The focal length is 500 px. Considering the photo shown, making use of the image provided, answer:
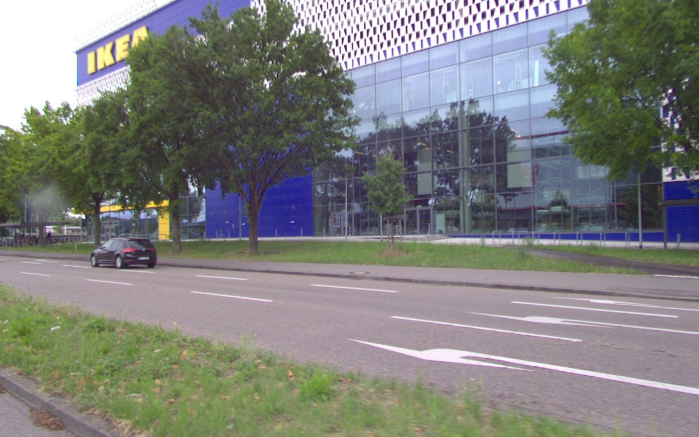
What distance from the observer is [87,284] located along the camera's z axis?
1479 centimetres

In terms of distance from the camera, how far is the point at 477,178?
2066 inches

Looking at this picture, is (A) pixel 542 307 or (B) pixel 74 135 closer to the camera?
(A) pixel 542 307

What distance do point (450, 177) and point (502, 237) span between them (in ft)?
48.8

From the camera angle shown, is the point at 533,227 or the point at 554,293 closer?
the point at 554,293

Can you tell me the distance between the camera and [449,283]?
15596mm

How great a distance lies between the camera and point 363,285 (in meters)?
15.4

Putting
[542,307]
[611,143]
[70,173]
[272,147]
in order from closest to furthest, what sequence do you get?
[542,307] → [611,143] → [272,147] → [70,173]

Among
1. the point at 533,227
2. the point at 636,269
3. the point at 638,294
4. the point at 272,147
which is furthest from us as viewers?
the point at 533,227

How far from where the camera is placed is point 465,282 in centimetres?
1541

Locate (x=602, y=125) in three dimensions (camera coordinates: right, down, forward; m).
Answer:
(9.57, -3.41, 19.20)

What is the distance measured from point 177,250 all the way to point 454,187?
30.2m

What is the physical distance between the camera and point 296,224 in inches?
1972

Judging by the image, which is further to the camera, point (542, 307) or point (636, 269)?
point (636, 269)

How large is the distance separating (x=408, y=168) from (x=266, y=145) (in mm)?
7359

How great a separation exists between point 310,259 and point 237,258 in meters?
7.52

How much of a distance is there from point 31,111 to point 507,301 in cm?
5002

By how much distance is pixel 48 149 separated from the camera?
147ft

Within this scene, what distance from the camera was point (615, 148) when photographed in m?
21.2

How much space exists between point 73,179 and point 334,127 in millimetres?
22423

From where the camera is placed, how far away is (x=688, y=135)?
64.0 ft

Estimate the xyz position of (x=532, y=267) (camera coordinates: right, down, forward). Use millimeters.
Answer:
(6611, 1713, 18257)

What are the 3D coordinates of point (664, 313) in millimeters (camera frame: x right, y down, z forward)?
(5771, 1698, 9315)
